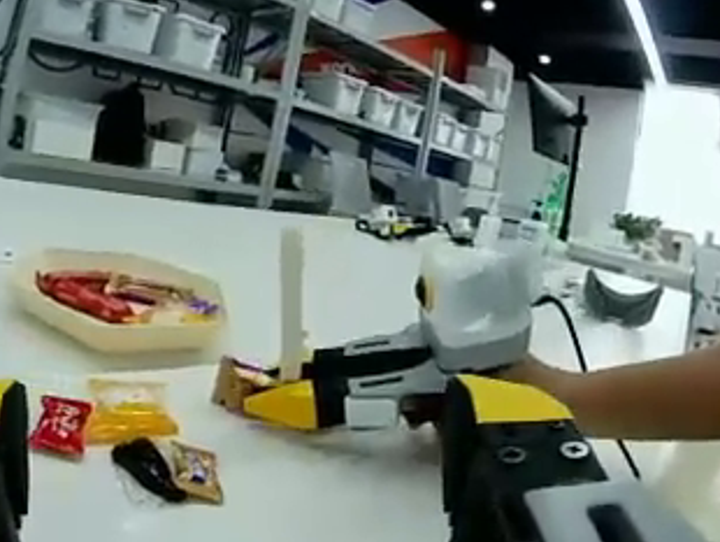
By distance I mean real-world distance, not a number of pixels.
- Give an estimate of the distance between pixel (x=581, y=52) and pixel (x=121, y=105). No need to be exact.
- From pixel (x=581, y=52) to pixel (x=121, y=105) it is 5.0 m.
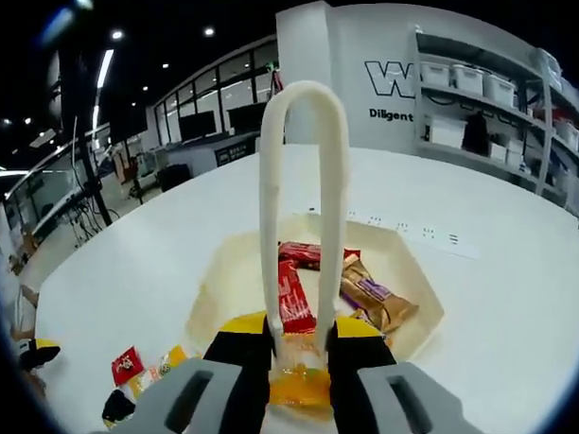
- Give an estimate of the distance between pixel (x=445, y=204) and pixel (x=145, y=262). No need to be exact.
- From pixel (x=445, y=204) to pixel (x=145, y=262) it is 0.5 m.
